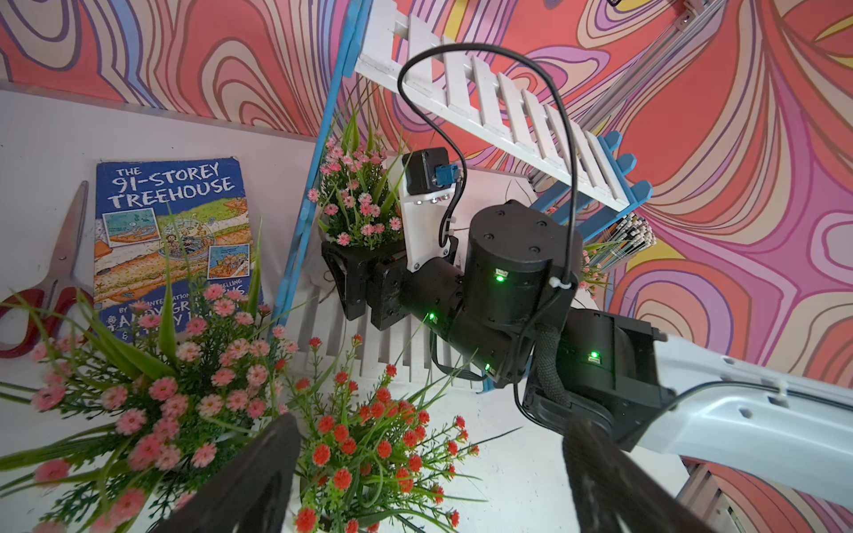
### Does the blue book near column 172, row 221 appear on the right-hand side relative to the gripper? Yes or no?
no

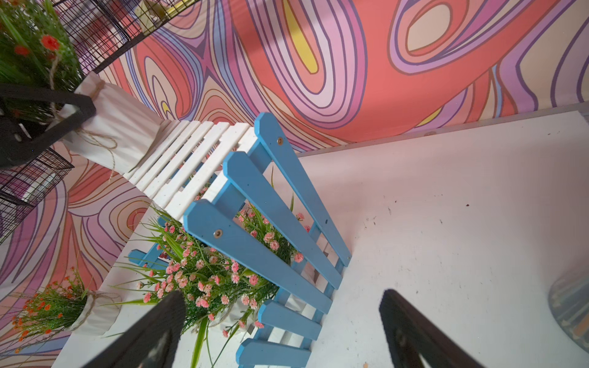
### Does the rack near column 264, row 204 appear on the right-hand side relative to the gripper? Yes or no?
no

